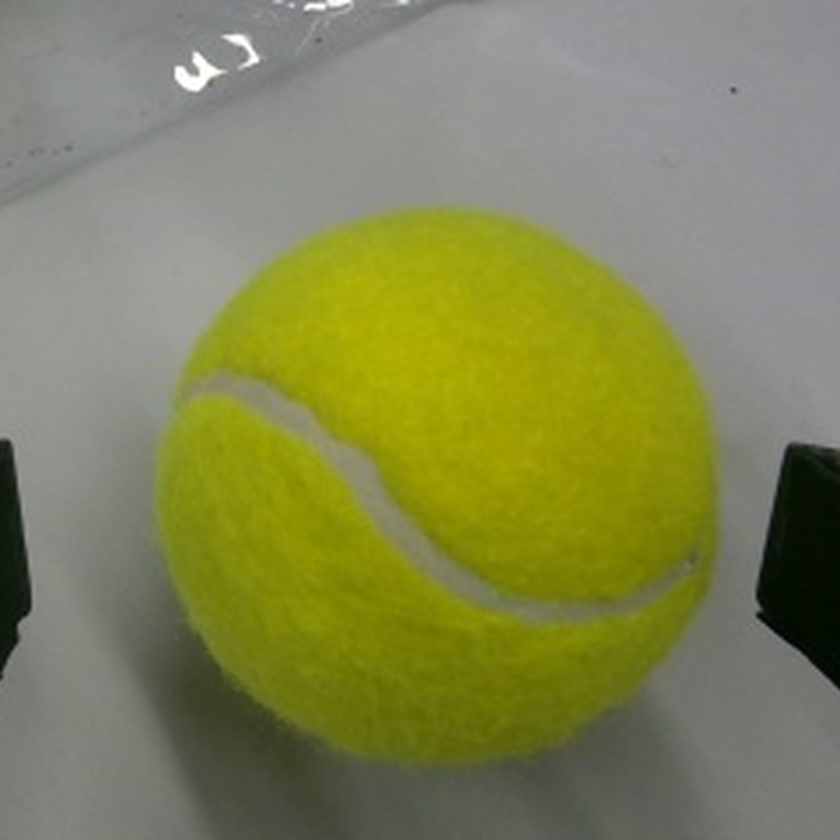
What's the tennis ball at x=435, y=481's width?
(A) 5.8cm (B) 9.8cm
(A) 5.8cm
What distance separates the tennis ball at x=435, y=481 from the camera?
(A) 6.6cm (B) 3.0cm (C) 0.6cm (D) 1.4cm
(A) 6.6cm
